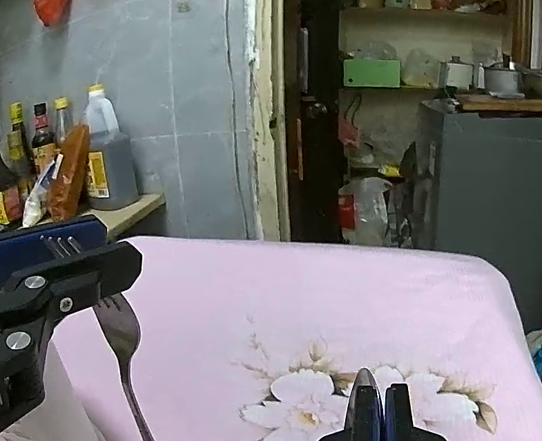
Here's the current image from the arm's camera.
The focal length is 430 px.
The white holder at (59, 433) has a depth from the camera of 0.22 meters.
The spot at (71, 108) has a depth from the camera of 0.89 meters.
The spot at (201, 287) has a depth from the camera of 0.46 meters.
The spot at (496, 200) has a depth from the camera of 1.04 meters.
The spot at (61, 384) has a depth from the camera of 0.23 meters.
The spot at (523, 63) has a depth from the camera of 1.56 meters.
